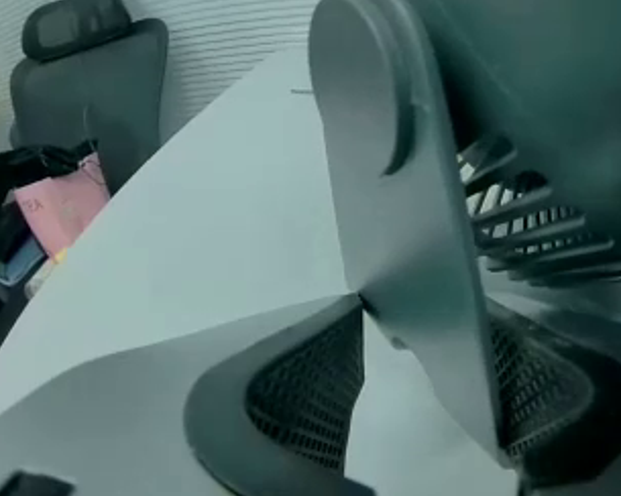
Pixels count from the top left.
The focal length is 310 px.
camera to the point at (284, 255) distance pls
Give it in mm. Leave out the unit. 234
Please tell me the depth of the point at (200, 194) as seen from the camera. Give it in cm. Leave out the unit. 30.8
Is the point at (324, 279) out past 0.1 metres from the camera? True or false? true
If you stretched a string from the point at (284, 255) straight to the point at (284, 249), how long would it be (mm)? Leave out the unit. 6
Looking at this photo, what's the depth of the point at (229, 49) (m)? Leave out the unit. 0.767
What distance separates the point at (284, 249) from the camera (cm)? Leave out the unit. 23.7
